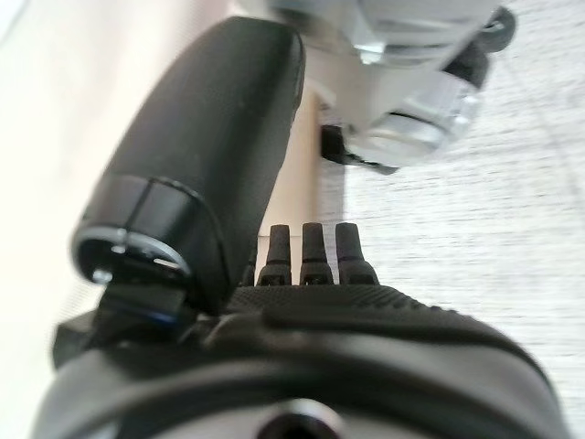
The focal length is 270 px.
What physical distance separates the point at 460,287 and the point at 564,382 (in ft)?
0.865

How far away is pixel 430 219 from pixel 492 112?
227mm

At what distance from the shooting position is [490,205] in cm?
53.1

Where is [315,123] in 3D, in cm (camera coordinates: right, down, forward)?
(8.1, -17.0, 49.3)

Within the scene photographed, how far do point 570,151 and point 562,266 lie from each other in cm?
21.0

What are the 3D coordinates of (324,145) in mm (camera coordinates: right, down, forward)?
(121, -161, 613)

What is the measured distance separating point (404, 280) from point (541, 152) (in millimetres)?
340

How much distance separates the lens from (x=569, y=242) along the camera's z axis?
497 millimetres

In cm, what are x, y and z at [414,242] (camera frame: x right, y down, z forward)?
(30.1, 5.2, 57.8)

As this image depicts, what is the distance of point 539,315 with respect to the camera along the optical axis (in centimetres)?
52.1

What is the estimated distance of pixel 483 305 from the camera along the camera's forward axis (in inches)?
21.65

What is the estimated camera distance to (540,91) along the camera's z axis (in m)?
0.490

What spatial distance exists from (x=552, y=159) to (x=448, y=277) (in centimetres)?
28.0

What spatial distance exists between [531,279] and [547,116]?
301mm

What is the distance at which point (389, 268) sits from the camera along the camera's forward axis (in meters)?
0.598

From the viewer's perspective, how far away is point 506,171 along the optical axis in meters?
0.518

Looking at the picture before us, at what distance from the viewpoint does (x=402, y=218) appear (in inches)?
22.87

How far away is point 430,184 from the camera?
558mm
